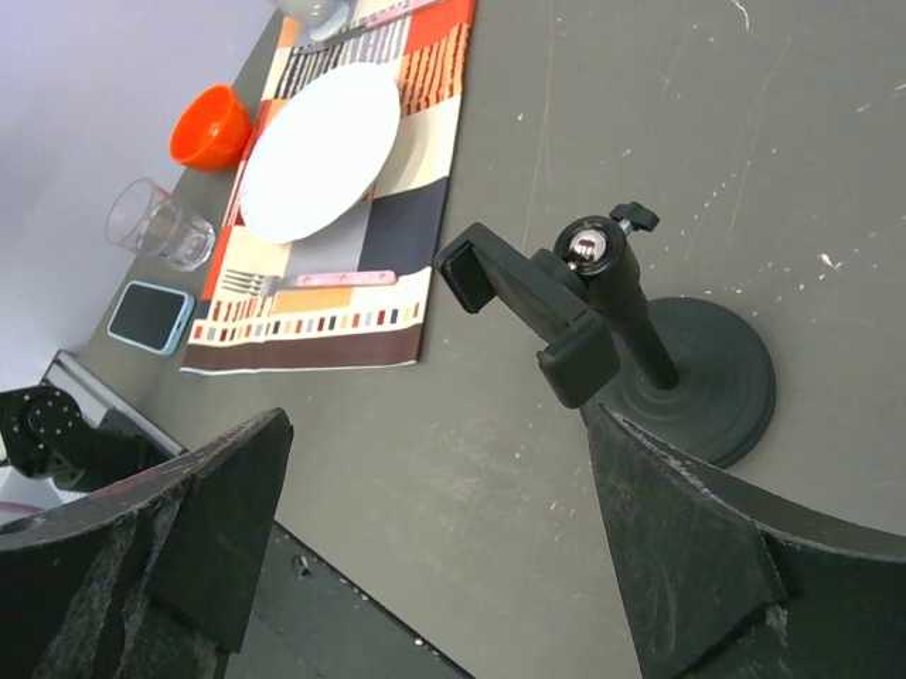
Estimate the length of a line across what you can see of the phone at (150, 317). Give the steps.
Real span ~ 7.5 cm
Edge pixels: (140, 346), (161, 288)
Apparent span = sqrt((161 - 140)**2 + (346 - 288)**2) = 62 px
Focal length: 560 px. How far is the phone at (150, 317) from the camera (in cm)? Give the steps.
Distance from the camera = focal length * real span / apparent span = 560 * 7.5 / 62 = 67.7 cm
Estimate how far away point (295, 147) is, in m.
0.601
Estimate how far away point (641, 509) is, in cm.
10.9
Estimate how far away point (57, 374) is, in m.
0.748
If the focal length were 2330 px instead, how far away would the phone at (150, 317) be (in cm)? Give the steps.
Distance from the camera = focal length * real span / apparent span = 2330 * 7.5 / 62 = 281.9 cm
